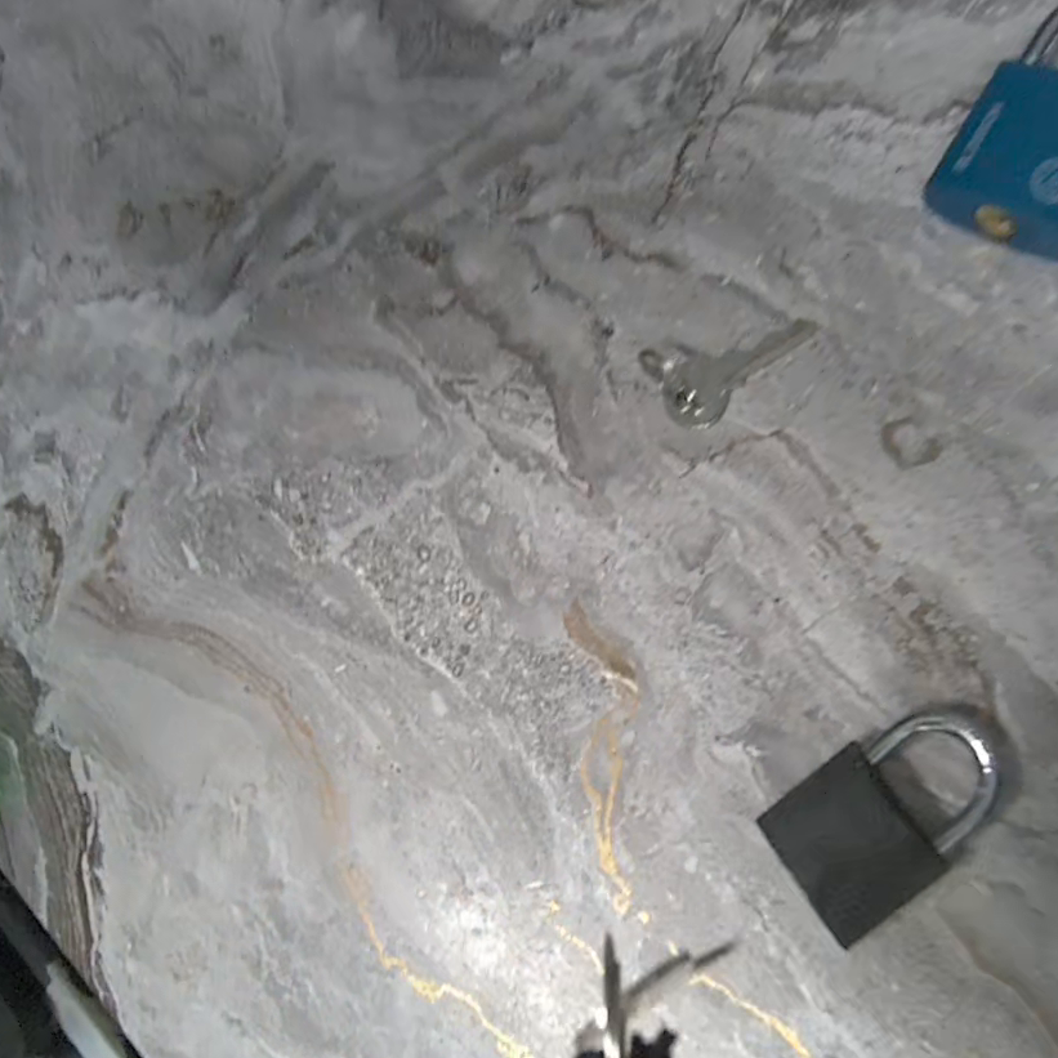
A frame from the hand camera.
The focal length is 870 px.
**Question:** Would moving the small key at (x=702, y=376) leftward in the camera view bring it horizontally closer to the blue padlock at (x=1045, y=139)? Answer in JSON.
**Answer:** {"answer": "no"}

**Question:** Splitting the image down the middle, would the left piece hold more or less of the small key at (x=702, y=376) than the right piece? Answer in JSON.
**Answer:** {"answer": "less"}

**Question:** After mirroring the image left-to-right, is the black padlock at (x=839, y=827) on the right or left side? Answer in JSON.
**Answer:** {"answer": "left"}

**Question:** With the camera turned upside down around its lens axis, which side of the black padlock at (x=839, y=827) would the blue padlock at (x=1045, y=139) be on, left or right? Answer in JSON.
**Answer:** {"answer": "left"}

